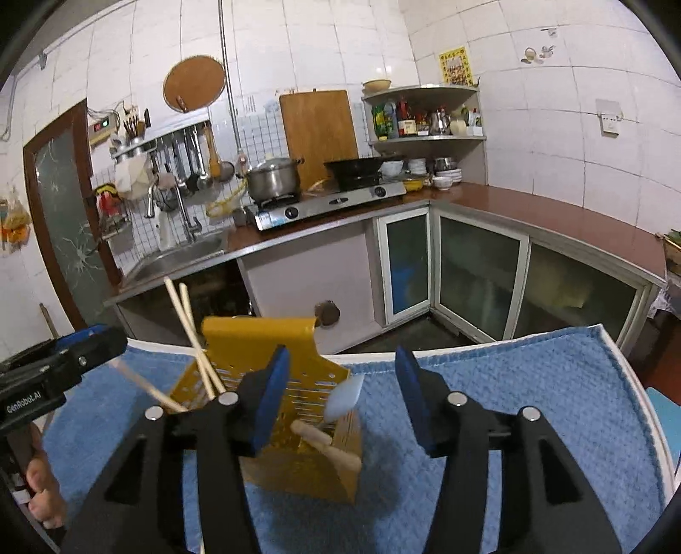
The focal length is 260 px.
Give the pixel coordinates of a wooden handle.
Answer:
(338, 454)

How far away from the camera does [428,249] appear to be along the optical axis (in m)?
1.308

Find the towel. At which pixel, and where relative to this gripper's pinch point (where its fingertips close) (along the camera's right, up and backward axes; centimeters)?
(532, 383), offset (25.1, -9.9, -12.8)

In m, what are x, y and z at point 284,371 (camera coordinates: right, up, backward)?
(-0.024, -0.039, -0.106)

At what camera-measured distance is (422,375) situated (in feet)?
0.303

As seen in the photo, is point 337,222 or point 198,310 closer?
point 337,222

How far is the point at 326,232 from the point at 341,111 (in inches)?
34.89

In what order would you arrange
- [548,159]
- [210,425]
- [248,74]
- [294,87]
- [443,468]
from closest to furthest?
[210,425]
[443,468]
[548,159]
[248,74]
[294,87]

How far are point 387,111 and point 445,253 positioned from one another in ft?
3.176

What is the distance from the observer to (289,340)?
188 mm

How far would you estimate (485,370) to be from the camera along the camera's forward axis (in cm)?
30.2

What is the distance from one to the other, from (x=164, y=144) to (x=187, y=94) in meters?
0.316

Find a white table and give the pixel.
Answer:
(647, 406)

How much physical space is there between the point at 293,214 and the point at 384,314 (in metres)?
0.695

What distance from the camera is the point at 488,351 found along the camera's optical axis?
32.6 cm

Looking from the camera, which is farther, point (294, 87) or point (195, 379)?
point (294, 87)

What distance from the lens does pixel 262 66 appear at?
1.102 meters

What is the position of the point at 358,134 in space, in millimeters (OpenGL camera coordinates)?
(111, 935, -1504)

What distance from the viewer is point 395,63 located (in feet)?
4.542

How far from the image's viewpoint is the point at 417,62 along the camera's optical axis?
1412 millimetres
